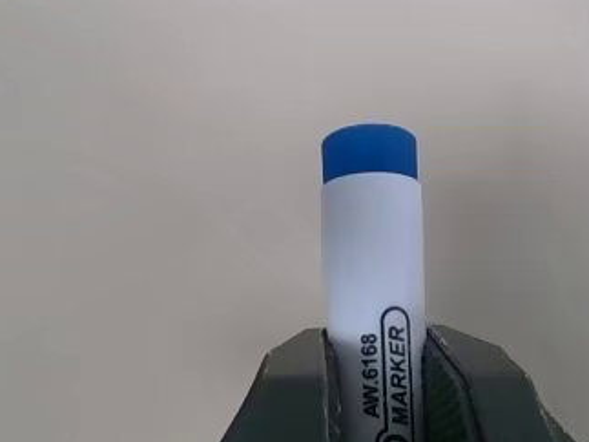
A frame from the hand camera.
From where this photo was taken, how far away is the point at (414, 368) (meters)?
0.086
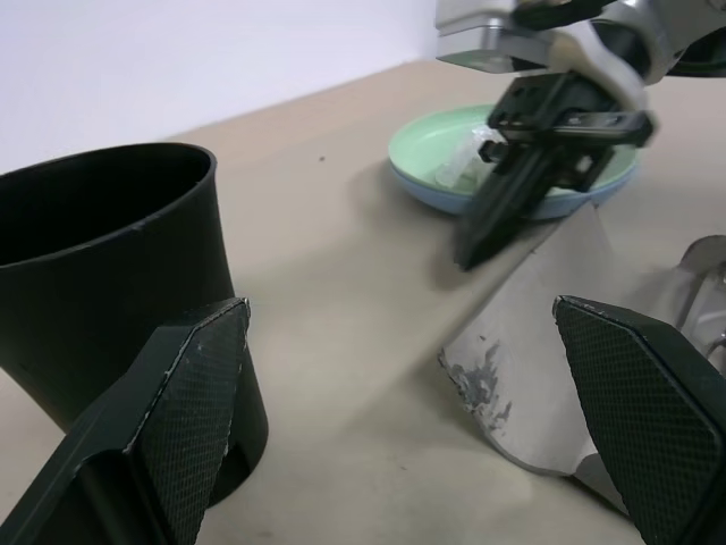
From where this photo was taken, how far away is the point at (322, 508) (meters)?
0.158
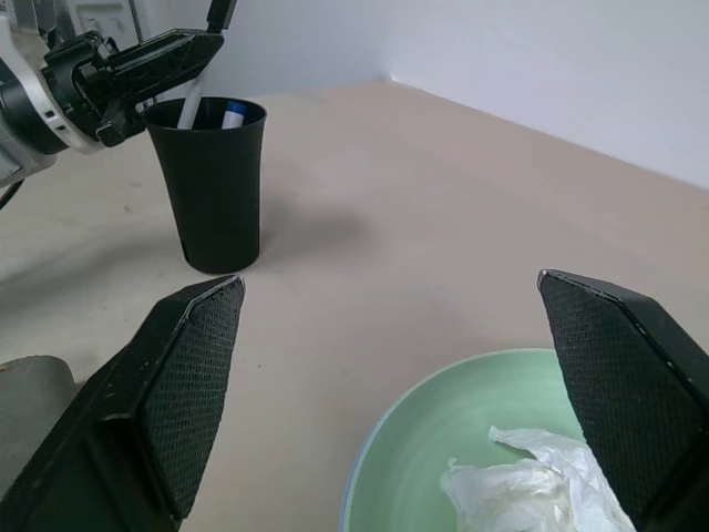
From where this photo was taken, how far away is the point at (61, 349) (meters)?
0.253
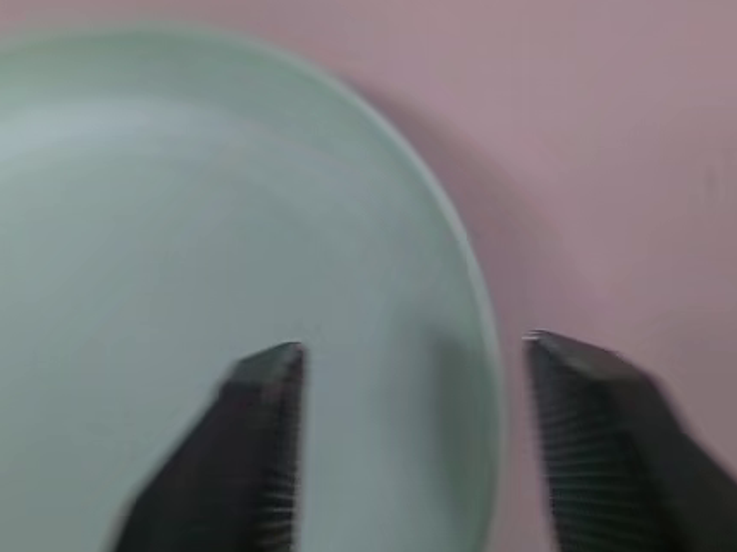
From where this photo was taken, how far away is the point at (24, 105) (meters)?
0.186
